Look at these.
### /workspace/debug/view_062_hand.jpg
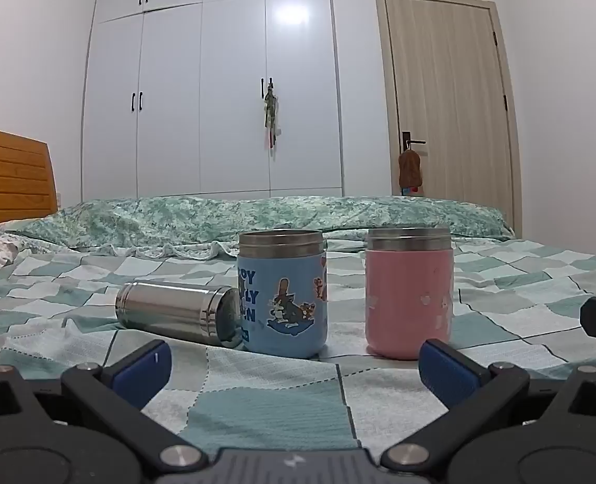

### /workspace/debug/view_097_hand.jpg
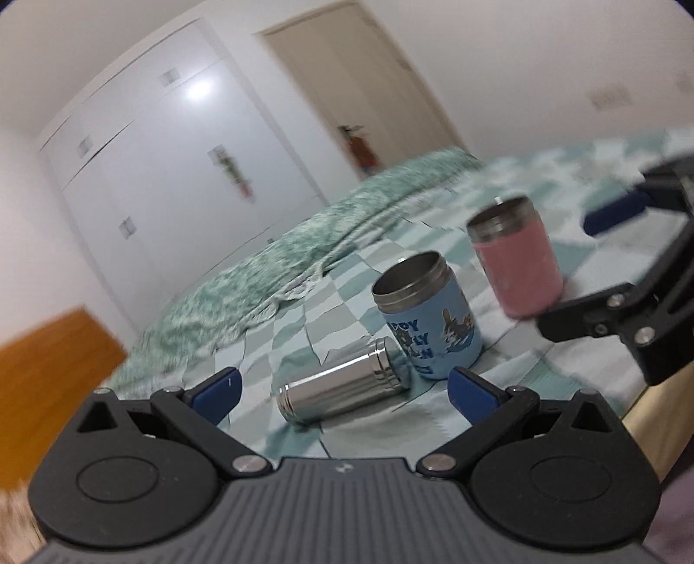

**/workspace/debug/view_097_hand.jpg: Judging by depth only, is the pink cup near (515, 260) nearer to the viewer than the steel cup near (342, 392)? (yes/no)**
Yes

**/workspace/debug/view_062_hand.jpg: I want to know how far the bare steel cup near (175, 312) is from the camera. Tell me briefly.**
Around 39cm.

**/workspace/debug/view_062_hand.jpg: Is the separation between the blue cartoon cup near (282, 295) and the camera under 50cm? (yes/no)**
Yes

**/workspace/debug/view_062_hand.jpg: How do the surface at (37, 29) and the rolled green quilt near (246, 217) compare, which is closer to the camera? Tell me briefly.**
The rolled green quilt near (246, 217) is in front.

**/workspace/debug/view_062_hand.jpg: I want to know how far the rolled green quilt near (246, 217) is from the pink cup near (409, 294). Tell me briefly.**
Approximately 97cm.

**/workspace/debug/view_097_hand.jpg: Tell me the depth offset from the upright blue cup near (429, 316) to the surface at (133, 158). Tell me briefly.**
About 161cm further away.

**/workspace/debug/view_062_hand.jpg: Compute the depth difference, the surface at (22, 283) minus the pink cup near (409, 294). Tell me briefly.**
About 39cm.

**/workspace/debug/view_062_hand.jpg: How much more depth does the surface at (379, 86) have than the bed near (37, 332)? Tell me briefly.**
The gap is 198cm.

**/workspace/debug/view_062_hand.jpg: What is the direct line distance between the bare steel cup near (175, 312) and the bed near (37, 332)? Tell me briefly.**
Approximately 16cm.

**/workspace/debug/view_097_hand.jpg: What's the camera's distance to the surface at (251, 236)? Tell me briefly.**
It's 219cm away.

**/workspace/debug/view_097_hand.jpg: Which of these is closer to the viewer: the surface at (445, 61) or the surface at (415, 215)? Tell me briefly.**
The surface at (415, 215) is the nearer one.

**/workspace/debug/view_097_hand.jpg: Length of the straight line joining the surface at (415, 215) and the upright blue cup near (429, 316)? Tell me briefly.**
Best guess: 79cm.

